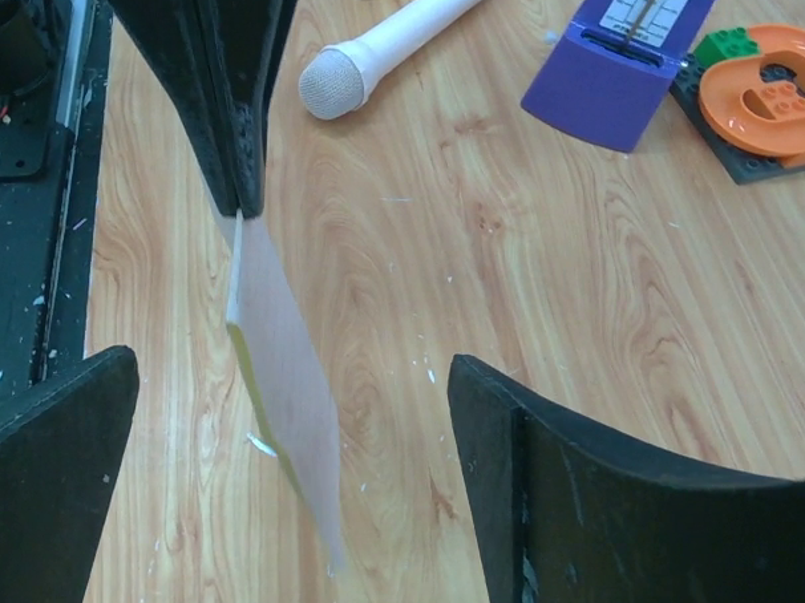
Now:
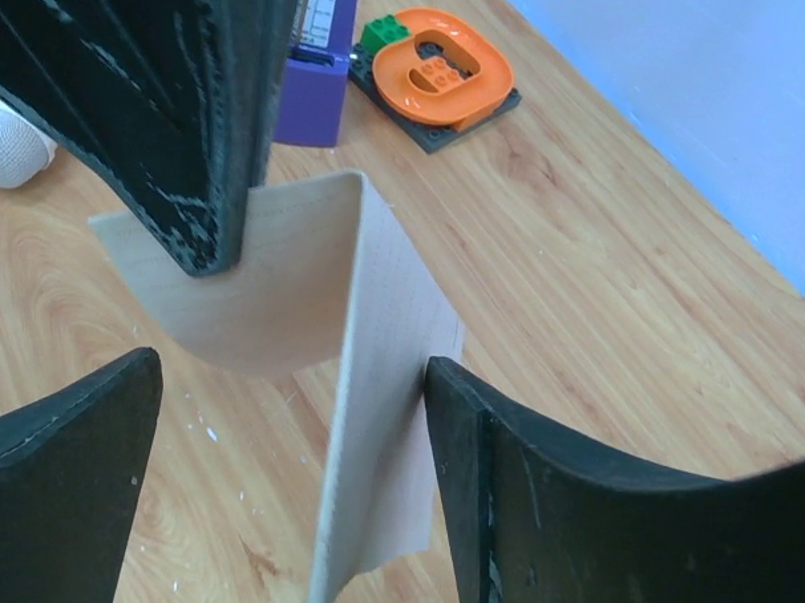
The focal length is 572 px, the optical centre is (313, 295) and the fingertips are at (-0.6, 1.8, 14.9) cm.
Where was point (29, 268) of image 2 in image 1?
[320, 189]
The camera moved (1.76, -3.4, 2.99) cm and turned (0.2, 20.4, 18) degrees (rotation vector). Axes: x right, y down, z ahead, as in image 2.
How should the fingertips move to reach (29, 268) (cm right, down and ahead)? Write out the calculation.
Same point in image 1: (320, 189)
Lens distortion: small
Corrected for the turn = (320, 189) rotated by (-0.2, -20.4, -18) degrees = (75, 220)
Parallax in y = 220 - 268 = -48 px
Pixels from centre = 220 - 295 = -75 px
Depth = (focal length * move down - pixels from centre * move ahead) / parallax = (572 * (-3.4) - (-75) * 2.99) / (-48) = (-1944.8 - (-224.25)) / (-48) = -1720.55 / (-48) = 35.8 cm
Right of the camera = (x - centre x) * depth / focal length = (29 - 313) * 35.8 / 572 = -17.8 cm
Down from the camera = (y - centre y) * depth / focal length = (268 - 295) * 35.8 / 572 = -1.7 cm
From the fingertips = (right, down, depth) - fingertips = (-17.8, -1.7, 35.8) - (-0.6, 1.8, 14.9) = (-17.2, -3.5, 20.9) cm
Would the fingertips close on that exact spot? no
